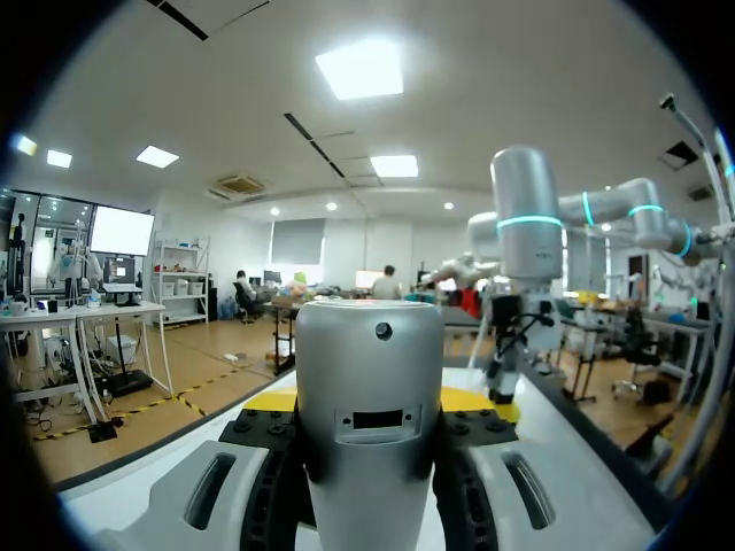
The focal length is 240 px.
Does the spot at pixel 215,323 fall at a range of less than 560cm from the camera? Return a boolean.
true
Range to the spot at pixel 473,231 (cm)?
40.0cm
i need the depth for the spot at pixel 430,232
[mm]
5016mm
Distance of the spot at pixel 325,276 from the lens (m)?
5.151m
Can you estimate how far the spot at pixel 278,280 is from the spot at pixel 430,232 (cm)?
347.4cm
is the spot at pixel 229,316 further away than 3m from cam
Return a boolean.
true
